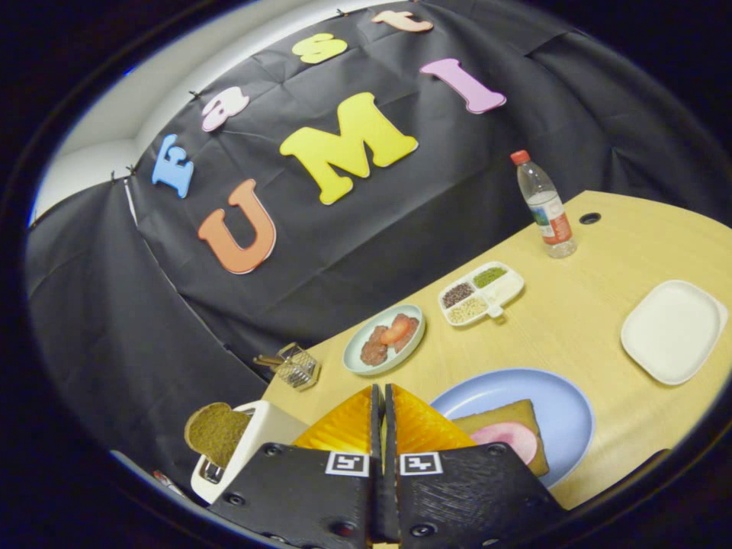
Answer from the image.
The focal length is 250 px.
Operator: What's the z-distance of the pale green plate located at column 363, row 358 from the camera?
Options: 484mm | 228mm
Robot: 484mm
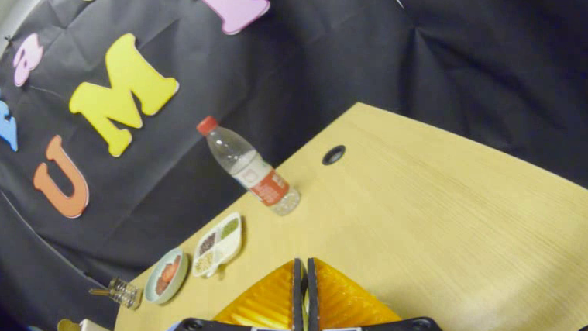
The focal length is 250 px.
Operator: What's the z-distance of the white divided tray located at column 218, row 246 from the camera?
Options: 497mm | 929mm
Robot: 497mm
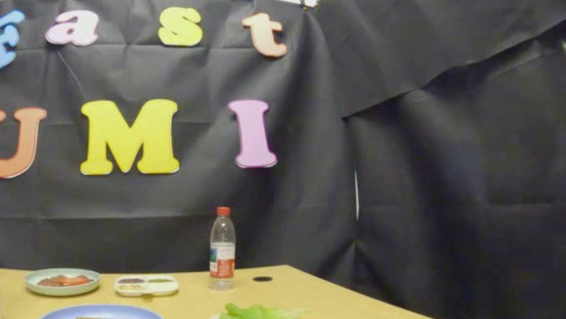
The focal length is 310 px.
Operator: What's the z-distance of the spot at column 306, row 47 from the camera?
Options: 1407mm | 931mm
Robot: 1407mm
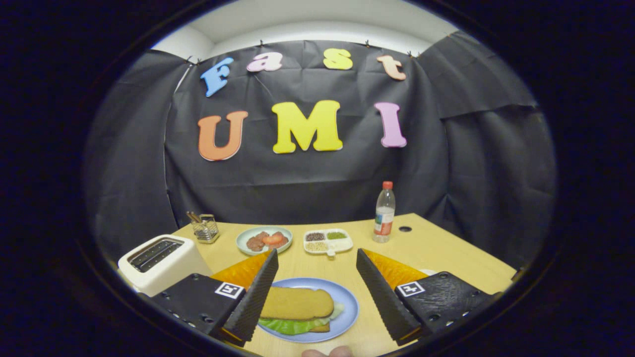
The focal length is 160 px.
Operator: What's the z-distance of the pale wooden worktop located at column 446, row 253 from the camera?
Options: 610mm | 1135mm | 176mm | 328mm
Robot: 328mm
